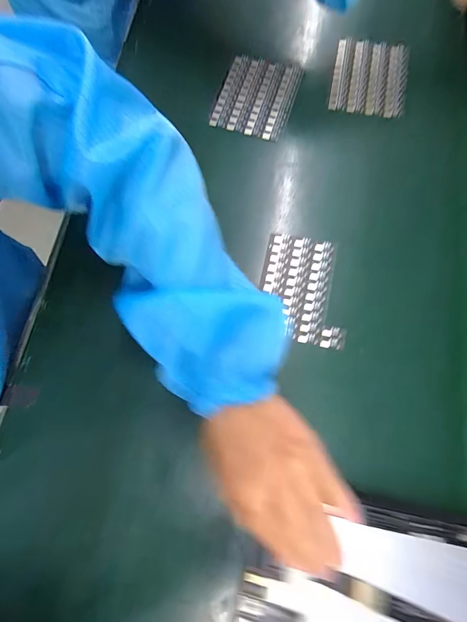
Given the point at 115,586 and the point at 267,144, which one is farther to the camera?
the point at 267,144

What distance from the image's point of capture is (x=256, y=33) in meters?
0.439

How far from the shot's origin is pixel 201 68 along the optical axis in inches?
21.55

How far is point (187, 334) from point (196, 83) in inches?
21.26

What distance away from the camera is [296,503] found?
0.213 meters

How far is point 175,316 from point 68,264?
0.539 ft

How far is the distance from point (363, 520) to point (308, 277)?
19.8cm

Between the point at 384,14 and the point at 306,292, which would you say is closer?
the point at 306,292

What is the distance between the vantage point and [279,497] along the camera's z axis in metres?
0.206

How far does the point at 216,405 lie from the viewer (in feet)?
0.780

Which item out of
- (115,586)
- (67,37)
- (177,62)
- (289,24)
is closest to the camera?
(67,37)

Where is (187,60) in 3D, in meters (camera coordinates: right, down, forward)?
(-0.075, -0.410, 0.547)

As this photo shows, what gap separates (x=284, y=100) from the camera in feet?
1.195

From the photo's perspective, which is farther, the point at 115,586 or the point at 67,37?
the point at 115,586

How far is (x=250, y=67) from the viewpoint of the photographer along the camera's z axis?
0.378 m

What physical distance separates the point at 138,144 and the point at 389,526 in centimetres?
32.4

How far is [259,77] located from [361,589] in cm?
48.0

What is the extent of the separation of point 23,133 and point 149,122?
0.089 metres

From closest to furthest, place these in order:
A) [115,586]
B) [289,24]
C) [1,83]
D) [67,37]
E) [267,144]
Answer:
1. [1,83]
2. [67,37]
3. [115,586]
4. [267,144]
5. [289,24]

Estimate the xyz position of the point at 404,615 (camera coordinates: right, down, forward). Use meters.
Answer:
(0.115, 0.206, 0.225)

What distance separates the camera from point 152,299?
0.241 metres

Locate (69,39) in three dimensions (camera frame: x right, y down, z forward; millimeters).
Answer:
(-106, -176, 217)

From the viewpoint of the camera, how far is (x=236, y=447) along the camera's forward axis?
0.218 meters
